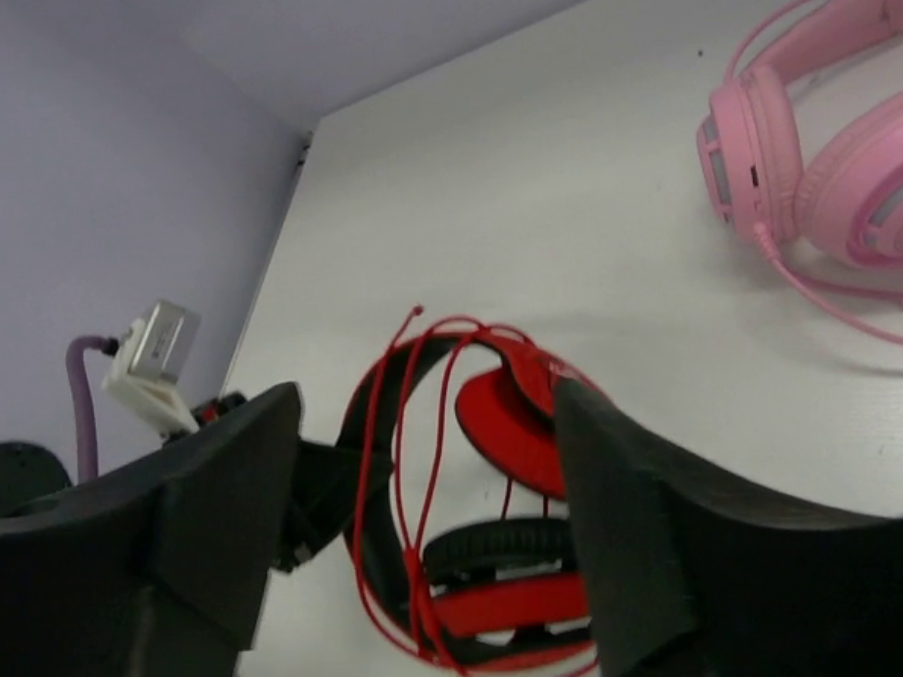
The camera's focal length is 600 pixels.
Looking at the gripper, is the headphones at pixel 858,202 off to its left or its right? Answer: Right
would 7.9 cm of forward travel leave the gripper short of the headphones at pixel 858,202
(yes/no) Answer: Yes
